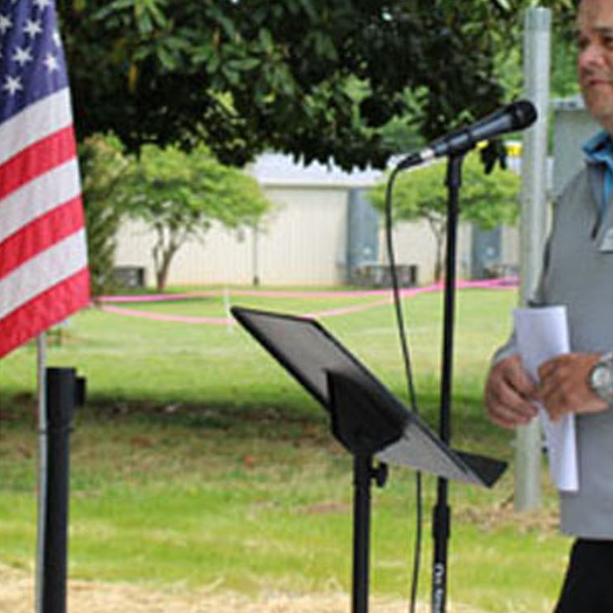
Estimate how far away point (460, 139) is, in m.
4.773
